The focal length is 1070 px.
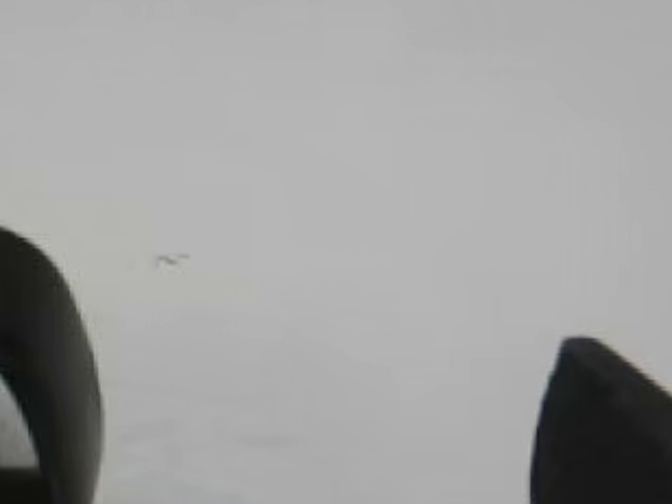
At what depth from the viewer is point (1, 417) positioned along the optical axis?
0.578ft

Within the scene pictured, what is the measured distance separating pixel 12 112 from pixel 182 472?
0.099 m

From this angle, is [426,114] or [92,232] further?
[426,114]

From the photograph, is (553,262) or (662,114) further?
(662,114)

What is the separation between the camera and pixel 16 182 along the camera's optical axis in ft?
0.702

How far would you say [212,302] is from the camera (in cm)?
19.6

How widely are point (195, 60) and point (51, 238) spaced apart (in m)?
0.063

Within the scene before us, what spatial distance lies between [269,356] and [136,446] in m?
0.029

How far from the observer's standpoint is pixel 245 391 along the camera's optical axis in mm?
183

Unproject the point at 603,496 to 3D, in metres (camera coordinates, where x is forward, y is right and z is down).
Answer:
(0.106, 0.026, 0.023)

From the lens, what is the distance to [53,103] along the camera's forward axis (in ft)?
0.761

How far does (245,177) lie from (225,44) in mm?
47

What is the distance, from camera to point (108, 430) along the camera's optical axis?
17.5cm

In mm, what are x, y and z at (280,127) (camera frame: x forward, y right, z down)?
(231, -12, -27)

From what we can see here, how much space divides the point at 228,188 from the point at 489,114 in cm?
6.2

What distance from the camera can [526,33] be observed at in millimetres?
261

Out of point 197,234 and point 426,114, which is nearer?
point 197,234

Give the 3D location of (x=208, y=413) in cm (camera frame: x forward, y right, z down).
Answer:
(17.9, -2.1, 2.7)

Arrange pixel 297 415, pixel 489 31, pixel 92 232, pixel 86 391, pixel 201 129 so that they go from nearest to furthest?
pixel 86 391 → pixel 297 415 → pixel 92 232 → pixel 201 129 → pixel 489 31

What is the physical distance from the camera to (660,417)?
4.08 inches

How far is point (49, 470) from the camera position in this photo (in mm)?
116

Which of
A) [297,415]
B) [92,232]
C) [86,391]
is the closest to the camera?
[86,391]

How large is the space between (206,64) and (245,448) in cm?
10.4
